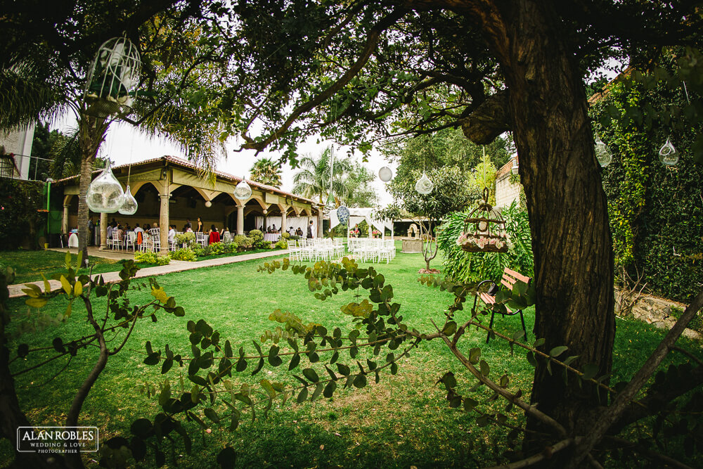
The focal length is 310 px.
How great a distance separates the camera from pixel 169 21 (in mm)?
2859

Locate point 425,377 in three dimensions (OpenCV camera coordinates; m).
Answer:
(0.84, 1.62, 3.49)

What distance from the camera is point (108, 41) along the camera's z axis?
5.65 feet

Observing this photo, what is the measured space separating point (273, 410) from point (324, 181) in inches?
999

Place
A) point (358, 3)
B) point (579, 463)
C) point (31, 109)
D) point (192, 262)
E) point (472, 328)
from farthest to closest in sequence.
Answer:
point (192, 262) > point (31, 109) > point (472, 328) > point (358, 3) > point (579, 463)

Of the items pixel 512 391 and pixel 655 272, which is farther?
pixel 655 272

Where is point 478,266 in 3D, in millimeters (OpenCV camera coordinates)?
(2766, 690, 6734)

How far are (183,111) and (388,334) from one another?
2.72 meters

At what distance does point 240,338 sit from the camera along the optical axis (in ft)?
14.8

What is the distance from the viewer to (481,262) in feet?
21.9

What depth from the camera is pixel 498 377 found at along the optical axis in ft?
11.3

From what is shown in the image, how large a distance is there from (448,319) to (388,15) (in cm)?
184

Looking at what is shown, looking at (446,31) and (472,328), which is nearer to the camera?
(446,31)

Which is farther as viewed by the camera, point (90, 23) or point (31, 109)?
point (31, 109)

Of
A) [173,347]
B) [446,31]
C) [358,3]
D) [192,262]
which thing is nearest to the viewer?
[358,3]

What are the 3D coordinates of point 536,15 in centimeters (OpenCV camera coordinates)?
(83, -99, 139)

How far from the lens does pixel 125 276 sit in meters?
1.40

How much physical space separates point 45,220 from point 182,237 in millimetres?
10129

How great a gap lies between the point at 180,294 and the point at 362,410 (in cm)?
618

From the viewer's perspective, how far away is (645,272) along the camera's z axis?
5.89 meters

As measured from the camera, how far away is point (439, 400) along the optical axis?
10.1 ft

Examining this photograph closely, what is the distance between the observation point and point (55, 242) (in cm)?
1855

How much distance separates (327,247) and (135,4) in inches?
486
